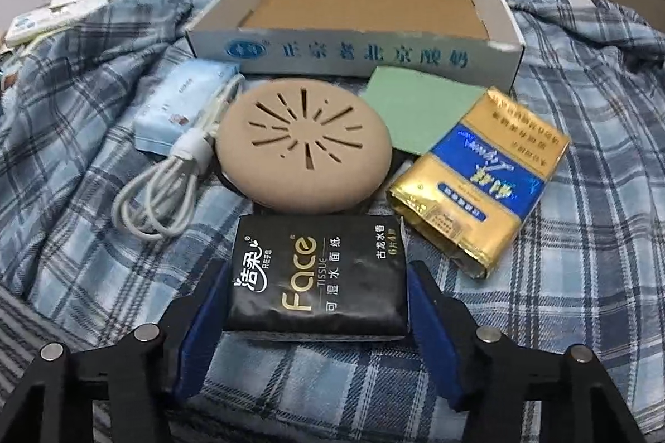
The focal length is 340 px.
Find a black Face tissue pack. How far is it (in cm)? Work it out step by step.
Location: (307, 277)
Edges: (231, 278), (405, 278)
Size in pixels = 405 - 231 = 174 px
Physical size ≈ 6.0 cm
Depth = focal length * physical size / size in pixels = 340 * 6.0 / 174 = 11.7 cm
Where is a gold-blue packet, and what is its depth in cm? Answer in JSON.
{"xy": [468, 196], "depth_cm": 13.5}
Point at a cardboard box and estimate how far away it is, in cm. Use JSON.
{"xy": [300, 14], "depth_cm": 30.6}
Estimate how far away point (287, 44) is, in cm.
22.0
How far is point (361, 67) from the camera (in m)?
0.224
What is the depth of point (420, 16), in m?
0.285
